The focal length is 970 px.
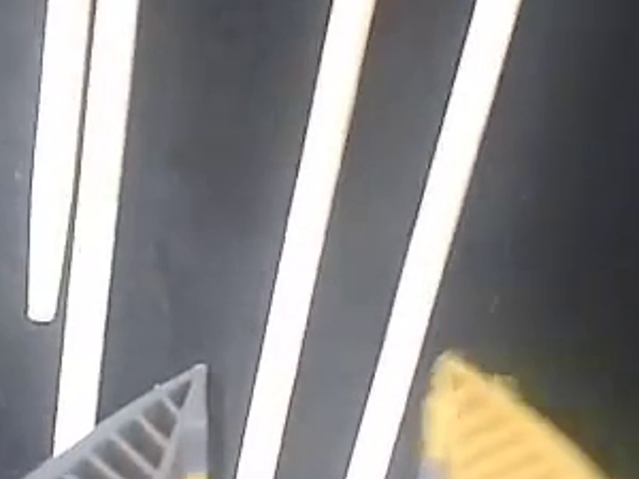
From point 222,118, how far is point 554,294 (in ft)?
0.188

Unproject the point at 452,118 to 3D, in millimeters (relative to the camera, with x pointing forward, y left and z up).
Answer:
(144, -20, 18)

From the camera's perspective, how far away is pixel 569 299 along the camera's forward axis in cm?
14.7

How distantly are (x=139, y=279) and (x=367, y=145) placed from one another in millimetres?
42

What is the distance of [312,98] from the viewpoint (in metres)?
0.146

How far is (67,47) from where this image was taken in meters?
0.149

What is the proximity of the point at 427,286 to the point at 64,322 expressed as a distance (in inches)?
2.31

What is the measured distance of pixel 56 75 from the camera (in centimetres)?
15.0

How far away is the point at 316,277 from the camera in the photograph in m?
0.151

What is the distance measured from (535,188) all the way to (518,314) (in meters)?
0.019

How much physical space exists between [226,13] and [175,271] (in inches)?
1.59

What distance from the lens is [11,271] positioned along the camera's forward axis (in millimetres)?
156

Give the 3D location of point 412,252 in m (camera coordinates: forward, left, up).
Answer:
(0.148, -0.014, -0.002)

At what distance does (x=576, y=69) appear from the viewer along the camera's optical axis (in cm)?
14.1

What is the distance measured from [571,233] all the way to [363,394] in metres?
0.041

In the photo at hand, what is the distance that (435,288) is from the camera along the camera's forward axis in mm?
149

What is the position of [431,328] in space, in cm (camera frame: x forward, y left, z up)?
(15.0, -1.7, -1.4)

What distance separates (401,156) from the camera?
146 mm
